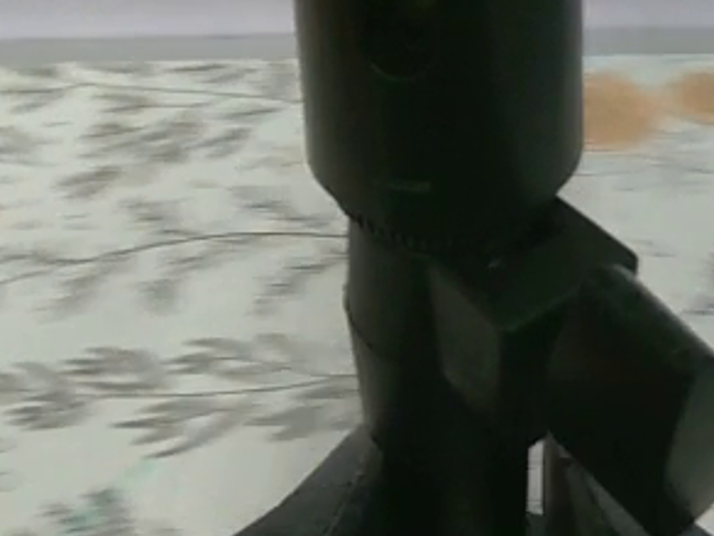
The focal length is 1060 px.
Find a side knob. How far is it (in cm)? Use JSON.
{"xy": [654, 402], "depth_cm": 8.5}
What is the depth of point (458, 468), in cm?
11.0
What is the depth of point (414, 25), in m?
0.083
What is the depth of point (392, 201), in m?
0.091
